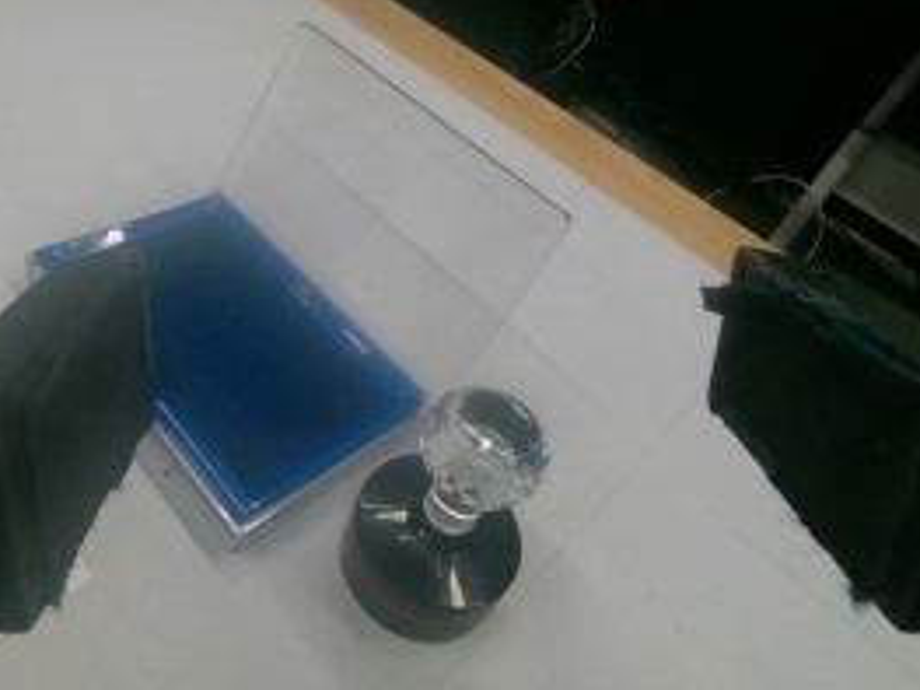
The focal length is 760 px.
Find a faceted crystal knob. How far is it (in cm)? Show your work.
Location: (484, 450)
Opposite edges: (425, 462), (547, 462)
Apparent size = 547 - 425 = 122 px
Real size ≈ 3.2 cm
Depth = focal length · real size / apparent size = 760 · 3.2 / 122 = 19.9 cm
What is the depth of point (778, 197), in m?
1.690
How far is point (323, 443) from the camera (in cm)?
25.2
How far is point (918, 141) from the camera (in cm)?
138.5
